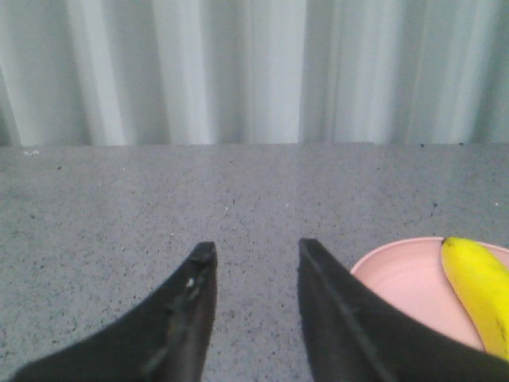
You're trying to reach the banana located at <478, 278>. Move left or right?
From what I can see, right.

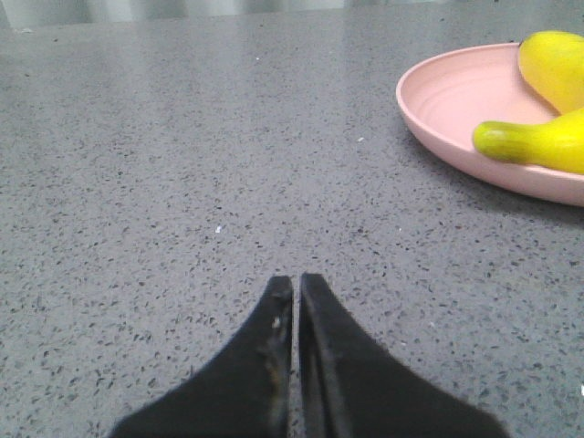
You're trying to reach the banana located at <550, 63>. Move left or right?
From what I can see, right.

